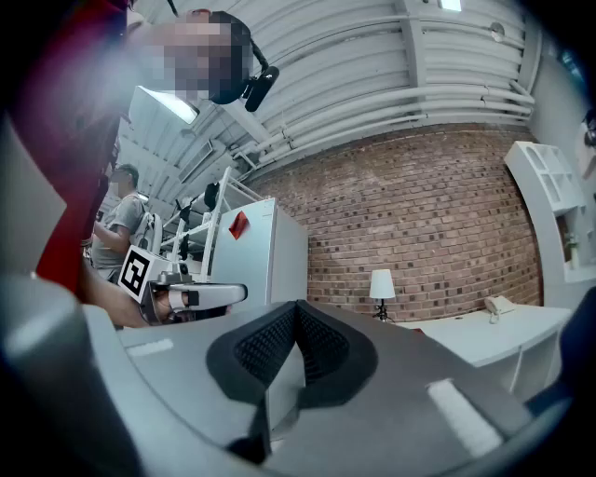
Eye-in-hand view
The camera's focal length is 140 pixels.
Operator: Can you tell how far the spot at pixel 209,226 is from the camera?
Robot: 103.2cm
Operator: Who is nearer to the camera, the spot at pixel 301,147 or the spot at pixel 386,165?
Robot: The spot at pixel 386,165
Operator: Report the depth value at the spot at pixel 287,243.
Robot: 90.2cm
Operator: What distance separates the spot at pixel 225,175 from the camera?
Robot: 119.7cm
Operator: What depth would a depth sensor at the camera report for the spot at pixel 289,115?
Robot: 154.9cm
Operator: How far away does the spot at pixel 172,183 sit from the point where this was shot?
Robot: 279.8cm
